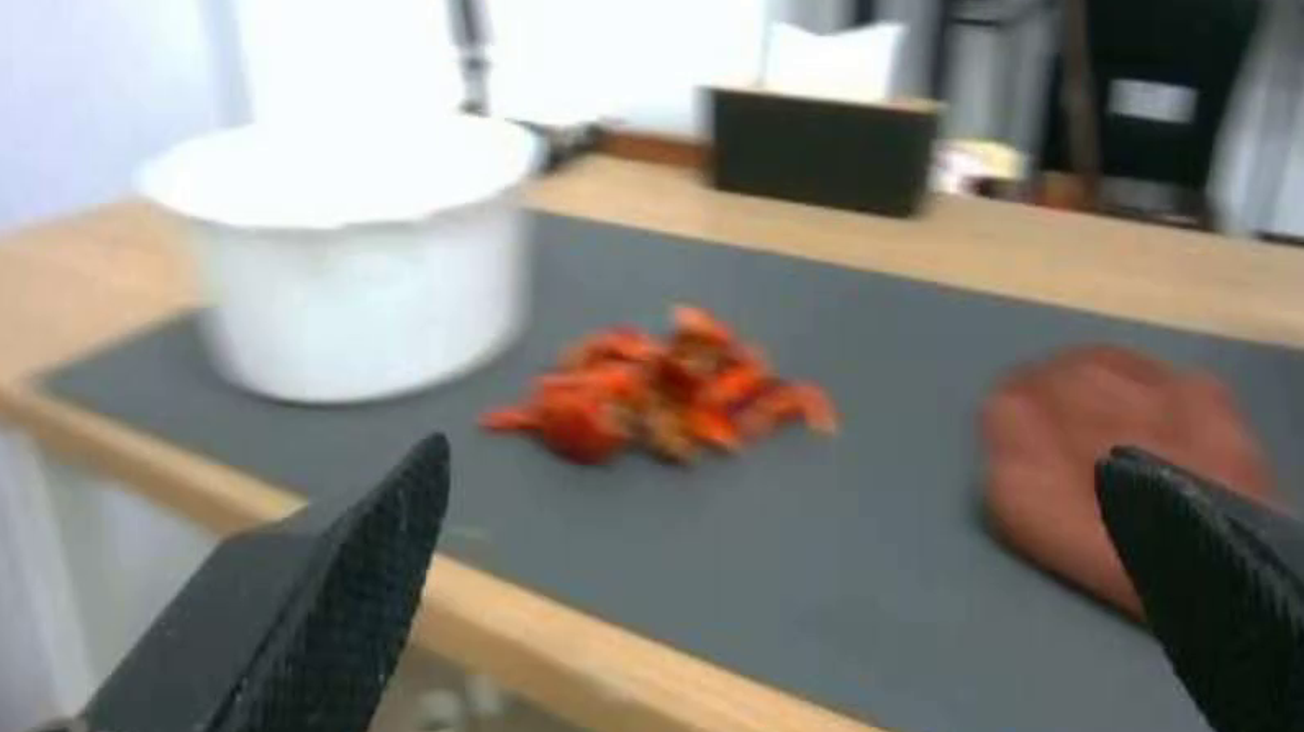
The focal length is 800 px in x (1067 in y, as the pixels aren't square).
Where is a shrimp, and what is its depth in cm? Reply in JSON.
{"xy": [661, 393], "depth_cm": 44.0}
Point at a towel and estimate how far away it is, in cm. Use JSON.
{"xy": [1065, 439], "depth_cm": 42.7}
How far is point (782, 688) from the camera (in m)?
0.30
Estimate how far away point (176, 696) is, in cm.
7.2
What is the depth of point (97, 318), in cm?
57.4
